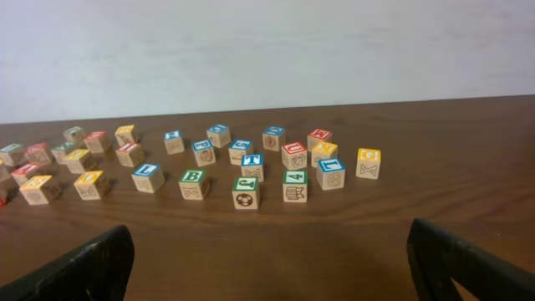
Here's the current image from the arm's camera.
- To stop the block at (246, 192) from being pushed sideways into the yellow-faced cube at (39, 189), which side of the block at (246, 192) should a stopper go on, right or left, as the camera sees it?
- Left
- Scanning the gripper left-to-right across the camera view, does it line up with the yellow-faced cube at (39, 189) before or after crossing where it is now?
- Before
